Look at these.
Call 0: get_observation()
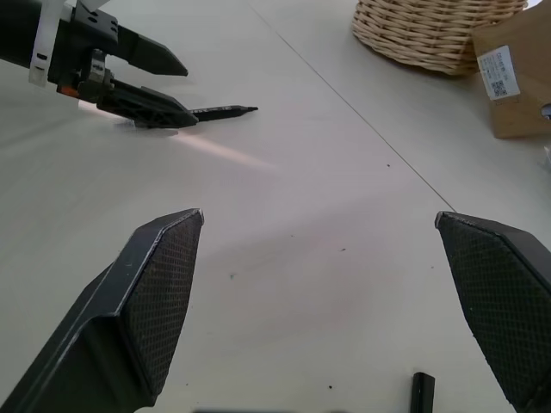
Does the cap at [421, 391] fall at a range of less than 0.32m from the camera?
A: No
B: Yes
B
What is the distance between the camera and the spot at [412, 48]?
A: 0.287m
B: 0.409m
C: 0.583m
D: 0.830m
B
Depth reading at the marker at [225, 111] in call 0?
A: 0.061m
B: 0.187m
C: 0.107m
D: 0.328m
D
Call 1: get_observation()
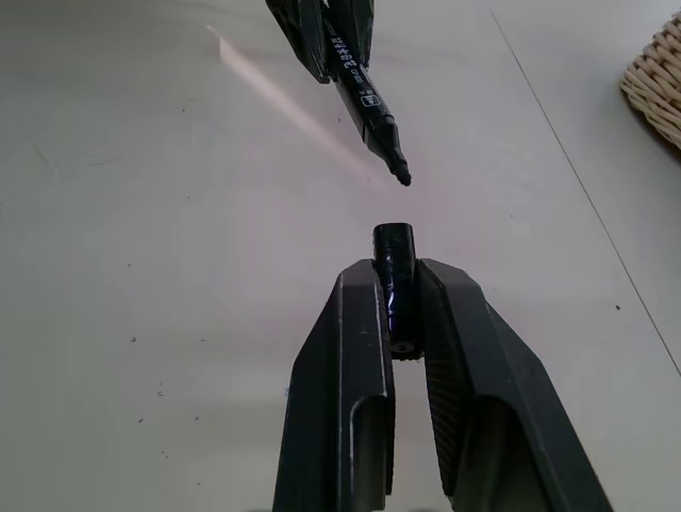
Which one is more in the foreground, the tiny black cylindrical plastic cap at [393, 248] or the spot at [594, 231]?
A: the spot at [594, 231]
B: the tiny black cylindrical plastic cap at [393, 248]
B
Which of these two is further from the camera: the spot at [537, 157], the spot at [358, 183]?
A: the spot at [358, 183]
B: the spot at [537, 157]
B
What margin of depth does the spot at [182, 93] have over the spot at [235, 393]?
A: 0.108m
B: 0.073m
B
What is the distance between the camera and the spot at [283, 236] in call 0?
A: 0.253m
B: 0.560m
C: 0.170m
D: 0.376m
A
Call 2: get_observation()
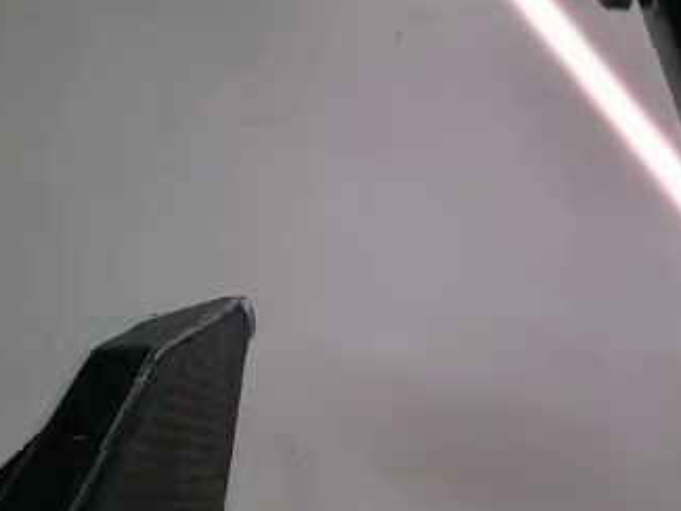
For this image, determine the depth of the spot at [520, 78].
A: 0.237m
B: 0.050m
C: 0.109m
A
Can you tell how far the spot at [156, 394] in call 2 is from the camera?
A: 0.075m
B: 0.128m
A
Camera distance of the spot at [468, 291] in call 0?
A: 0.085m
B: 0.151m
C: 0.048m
A
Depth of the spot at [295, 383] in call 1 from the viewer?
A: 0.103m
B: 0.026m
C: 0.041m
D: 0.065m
D
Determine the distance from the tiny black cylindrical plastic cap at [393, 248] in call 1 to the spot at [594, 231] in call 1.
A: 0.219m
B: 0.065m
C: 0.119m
A
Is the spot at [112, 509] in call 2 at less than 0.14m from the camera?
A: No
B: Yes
B
